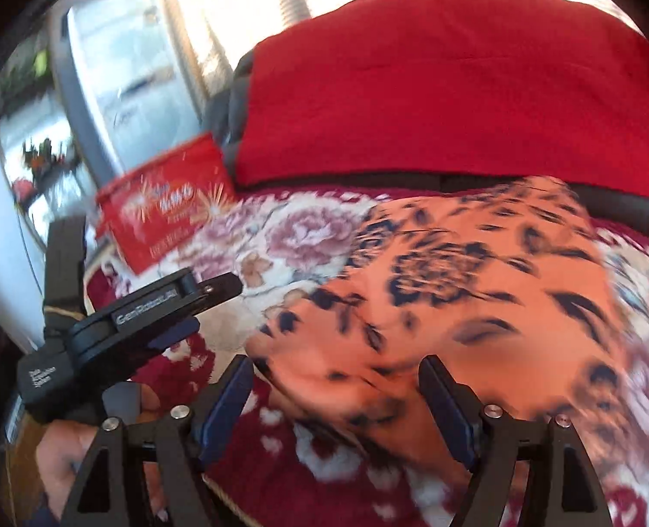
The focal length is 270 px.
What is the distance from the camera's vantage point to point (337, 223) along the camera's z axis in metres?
0.377

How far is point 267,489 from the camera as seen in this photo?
137 mm

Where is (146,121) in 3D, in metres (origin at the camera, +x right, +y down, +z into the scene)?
(-0.797, -0.651, 0.874)

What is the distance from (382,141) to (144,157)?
1062mm

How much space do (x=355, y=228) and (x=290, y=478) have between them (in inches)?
12.02

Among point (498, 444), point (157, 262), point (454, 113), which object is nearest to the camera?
point (498, 444)

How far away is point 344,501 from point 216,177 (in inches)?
23.81

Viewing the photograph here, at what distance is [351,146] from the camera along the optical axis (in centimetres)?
49.0

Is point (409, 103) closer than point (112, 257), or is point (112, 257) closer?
point (409, 103)

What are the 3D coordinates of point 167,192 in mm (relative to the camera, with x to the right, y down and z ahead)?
(-313, -146, 453)

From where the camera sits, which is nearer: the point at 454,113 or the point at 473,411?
the point at 473,411

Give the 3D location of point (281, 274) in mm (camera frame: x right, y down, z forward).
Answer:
(-51, 13, 314)

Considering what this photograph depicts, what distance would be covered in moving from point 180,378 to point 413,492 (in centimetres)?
23.1

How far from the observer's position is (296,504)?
0.409 ft

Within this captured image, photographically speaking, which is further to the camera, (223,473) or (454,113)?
(454,113)

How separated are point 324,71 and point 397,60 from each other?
0.566 ft

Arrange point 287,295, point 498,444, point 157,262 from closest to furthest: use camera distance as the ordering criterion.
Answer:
point 498,444 < point 287,295 < point 157,262

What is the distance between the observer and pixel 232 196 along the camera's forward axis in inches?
23.20

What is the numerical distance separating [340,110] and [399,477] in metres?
0.582

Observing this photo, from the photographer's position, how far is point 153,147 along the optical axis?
0.940 m

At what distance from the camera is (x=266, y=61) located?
1.897 feet

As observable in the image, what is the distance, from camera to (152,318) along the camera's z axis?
0.375 ft

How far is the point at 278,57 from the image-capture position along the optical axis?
55.4cm
